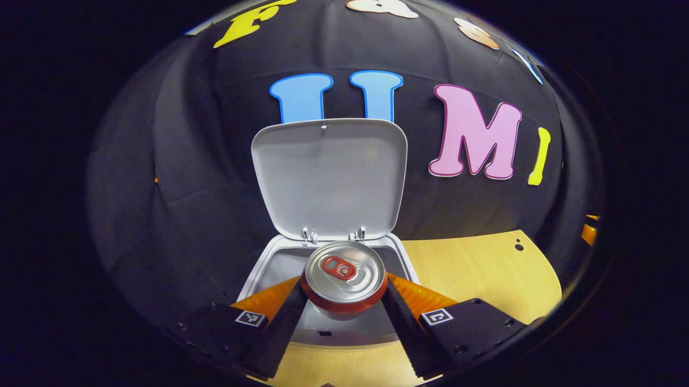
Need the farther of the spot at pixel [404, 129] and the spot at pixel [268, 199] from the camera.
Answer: the spot at pixel [404, 129]
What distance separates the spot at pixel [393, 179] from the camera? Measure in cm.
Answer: 21.3cm
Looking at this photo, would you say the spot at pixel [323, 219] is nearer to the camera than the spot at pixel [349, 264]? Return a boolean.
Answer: false
